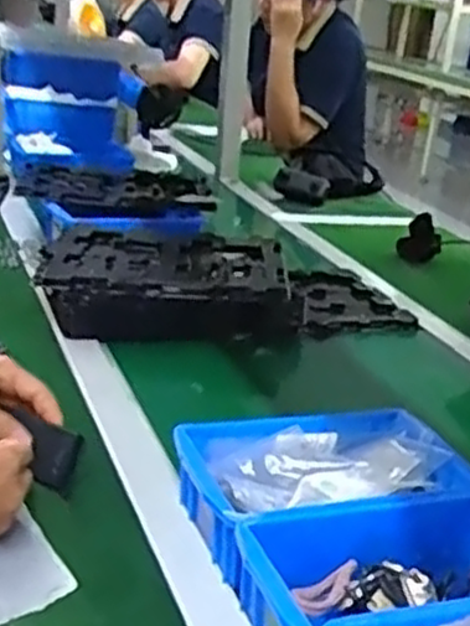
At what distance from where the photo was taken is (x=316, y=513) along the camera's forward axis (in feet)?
1.794

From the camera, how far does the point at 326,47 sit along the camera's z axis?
2.456m

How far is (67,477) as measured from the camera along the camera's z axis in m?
0.658

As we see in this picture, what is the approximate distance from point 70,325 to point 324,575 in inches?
20.75

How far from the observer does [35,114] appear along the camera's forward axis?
2.001 metres

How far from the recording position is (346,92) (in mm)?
2476

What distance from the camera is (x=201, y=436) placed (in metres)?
0.655

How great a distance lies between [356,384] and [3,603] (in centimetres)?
62.9

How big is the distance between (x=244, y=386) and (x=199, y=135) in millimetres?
1711

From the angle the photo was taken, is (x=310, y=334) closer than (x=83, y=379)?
No

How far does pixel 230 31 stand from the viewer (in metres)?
1.943

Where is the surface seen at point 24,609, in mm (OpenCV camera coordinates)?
(-132, 184, 525)

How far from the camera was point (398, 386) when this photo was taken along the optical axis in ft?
3.529

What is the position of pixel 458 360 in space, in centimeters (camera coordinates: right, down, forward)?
(28.4, 6.0, 108.5)

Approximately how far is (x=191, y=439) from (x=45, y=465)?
0.111m

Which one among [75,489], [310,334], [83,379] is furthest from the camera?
[310,334]

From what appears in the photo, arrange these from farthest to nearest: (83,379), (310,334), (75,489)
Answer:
(310,334), (83,379), (75,489)

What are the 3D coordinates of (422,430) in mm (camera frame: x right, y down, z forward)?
(149, 93, 670)

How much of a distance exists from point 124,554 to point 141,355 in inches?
16.86

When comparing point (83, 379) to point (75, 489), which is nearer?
point (75, 489)

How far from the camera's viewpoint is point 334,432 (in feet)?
2.240

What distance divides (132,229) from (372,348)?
36.5 cm
